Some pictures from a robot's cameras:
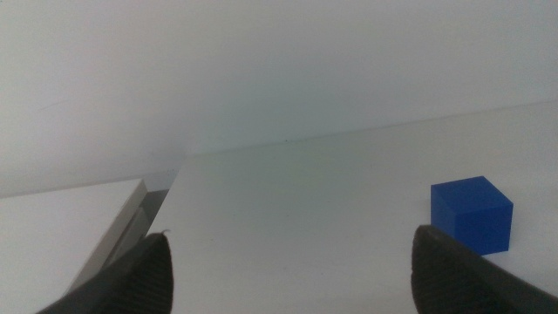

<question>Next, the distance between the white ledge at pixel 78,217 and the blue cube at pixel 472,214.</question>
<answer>approx. 48.3 cm</answer>
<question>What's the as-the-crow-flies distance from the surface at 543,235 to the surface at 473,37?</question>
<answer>approx. 32.6 cm</answer>
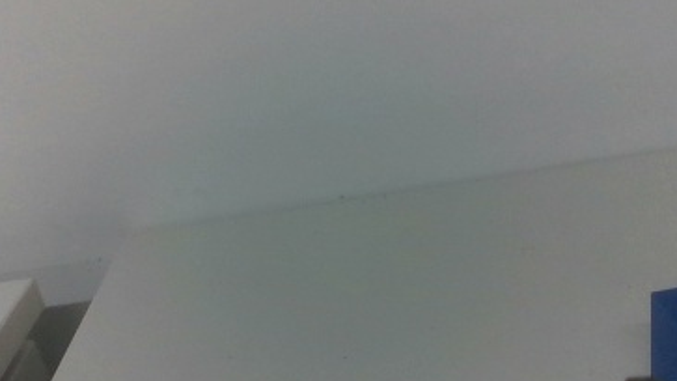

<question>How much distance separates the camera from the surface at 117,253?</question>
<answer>approx. 66.6 cm</answer>
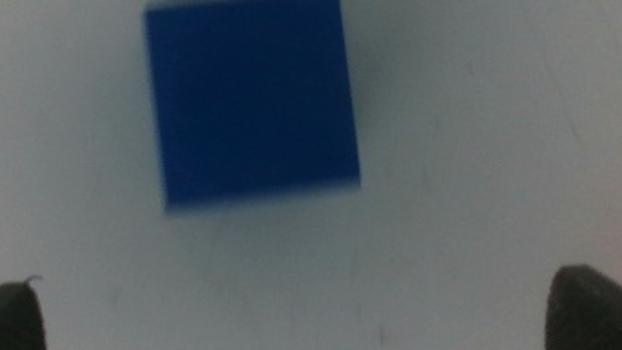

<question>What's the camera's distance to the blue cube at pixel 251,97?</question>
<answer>approx. 20.0 cm</answer>
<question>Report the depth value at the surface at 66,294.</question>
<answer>approx. 24.8 cm</answer>
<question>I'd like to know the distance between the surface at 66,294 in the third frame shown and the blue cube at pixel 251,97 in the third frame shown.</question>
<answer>approx. 9.4 cm</answer>
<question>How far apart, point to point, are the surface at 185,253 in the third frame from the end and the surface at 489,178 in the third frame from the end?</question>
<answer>approx. 35.5 cm</answer>
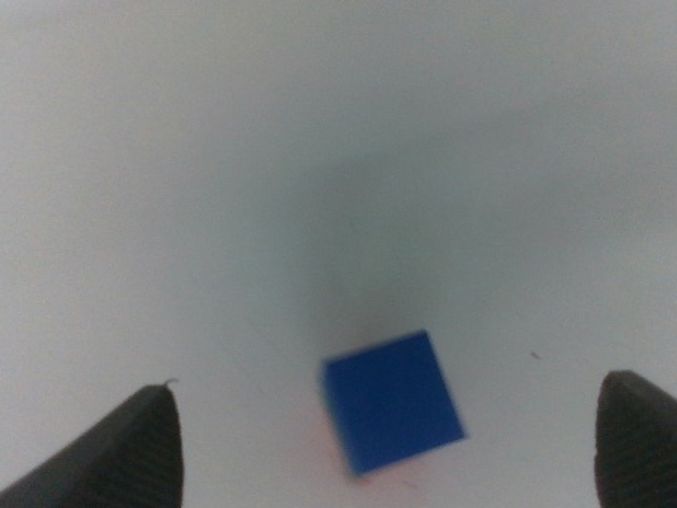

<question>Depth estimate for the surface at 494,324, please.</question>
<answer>approx. 45.6 cm</answer>
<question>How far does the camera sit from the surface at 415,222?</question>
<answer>approx. 48.2 cm</answer>
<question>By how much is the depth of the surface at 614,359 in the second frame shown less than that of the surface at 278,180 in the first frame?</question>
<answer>12.2 cm</answer>
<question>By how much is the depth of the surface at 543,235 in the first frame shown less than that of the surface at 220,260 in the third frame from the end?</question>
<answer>22.9 cm</answer>
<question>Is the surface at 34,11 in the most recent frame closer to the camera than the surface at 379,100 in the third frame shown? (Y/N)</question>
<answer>N</answer>
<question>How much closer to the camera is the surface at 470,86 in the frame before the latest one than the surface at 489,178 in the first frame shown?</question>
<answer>19.8 cm</answer>
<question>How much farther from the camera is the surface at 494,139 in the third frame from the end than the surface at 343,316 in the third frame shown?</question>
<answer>37.0 cm</answer>
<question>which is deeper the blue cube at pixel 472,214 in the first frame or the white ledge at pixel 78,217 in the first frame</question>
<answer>the white ledge</answer>
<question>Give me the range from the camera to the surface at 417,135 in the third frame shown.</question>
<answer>approx. 25.7 cm</answer>
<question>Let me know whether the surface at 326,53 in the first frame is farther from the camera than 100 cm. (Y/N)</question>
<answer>N</answer>
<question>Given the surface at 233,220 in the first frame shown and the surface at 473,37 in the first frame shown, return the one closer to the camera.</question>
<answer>the surface at 233,220 in the first frame shown</answer>
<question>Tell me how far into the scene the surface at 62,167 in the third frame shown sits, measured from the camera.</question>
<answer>approx. 24.4 cm</answer>
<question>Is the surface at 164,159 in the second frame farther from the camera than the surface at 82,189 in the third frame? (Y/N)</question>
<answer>Y</answer>
